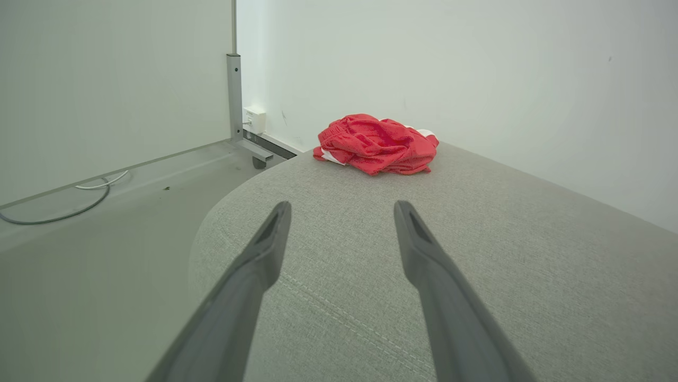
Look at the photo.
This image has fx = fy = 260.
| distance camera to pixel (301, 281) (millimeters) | 235 |
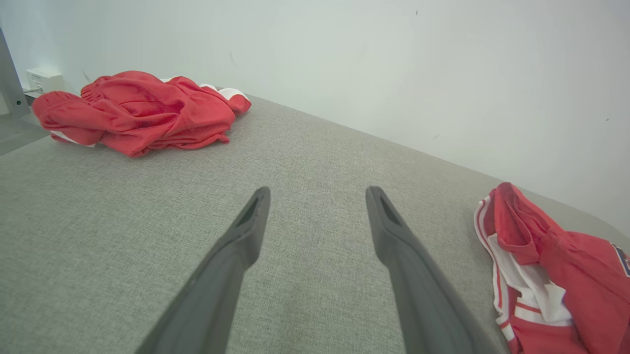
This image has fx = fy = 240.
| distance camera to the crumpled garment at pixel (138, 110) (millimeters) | 242 |
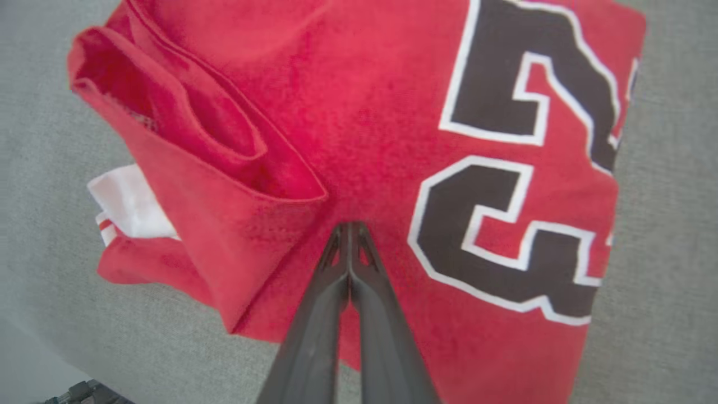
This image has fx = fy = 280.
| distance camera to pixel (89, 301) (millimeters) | 154 |
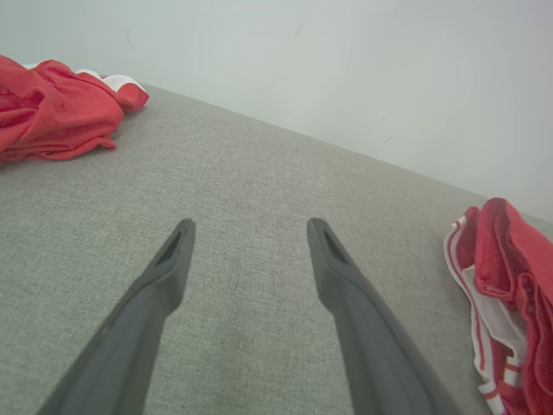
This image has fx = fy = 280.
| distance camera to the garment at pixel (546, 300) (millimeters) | 186 |
